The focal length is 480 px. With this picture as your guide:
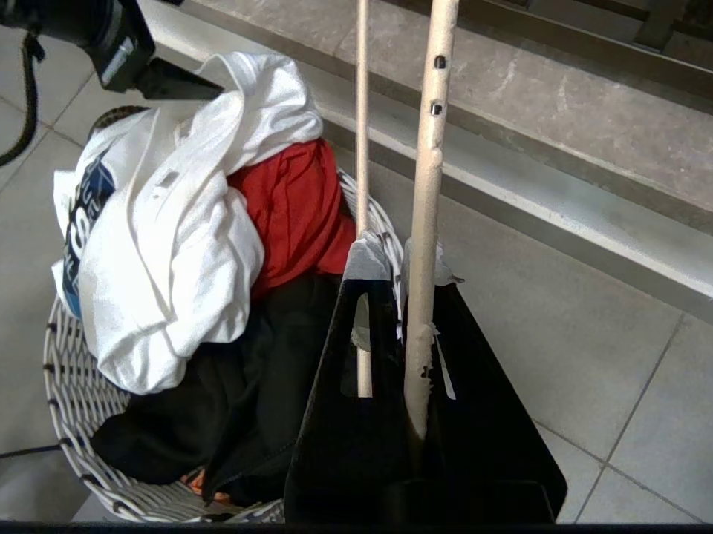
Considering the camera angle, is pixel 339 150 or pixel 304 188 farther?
pixel 339 150

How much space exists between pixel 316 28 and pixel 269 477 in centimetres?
50.5

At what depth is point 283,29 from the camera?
23.71 inches

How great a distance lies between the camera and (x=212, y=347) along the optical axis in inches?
17.16

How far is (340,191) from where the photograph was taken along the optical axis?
447 millimetres

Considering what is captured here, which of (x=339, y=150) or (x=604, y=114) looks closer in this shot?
(x=604, y=114)

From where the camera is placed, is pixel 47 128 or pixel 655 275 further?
pixel 47 128

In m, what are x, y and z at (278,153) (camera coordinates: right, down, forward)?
(-0.067, -0.097, 0.412)

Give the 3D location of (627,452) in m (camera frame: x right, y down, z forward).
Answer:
(0.354, 0.243, 0.626)

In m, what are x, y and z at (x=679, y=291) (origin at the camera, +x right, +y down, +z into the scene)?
(0.411, 0.031, 0.613)

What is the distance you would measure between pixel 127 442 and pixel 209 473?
0.294ft

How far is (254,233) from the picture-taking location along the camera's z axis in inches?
15.79

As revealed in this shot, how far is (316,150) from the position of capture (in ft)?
1.406

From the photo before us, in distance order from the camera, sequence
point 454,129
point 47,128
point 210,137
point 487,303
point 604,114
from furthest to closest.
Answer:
point 47,128
point 487,303
point 454,129
point 604,114
point 210,137

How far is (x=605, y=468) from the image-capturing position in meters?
0.628

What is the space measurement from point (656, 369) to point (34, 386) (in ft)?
3.290

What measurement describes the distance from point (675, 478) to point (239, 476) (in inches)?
21.78

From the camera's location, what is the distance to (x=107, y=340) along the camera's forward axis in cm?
35.8

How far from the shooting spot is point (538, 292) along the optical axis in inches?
27.91

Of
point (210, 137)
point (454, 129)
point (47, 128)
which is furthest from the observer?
point (47, 128)

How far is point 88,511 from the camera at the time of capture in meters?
0.512

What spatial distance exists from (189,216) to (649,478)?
63.9cm

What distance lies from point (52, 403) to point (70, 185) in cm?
21.2
